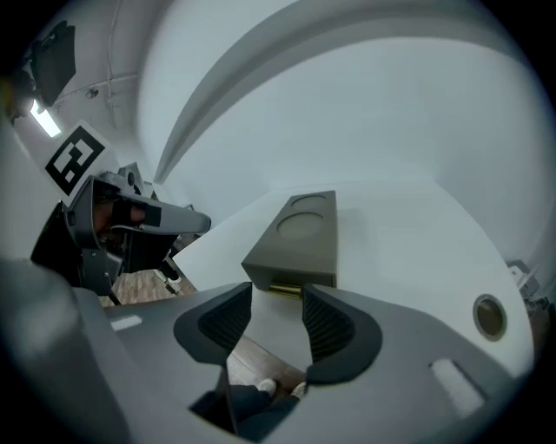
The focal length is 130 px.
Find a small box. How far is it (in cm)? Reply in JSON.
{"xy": [296, 251], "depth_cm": 16.4}
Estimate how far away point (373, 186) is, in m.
0.432
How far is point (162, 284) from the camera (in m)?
1.514
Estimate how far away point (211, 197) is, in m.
1.257
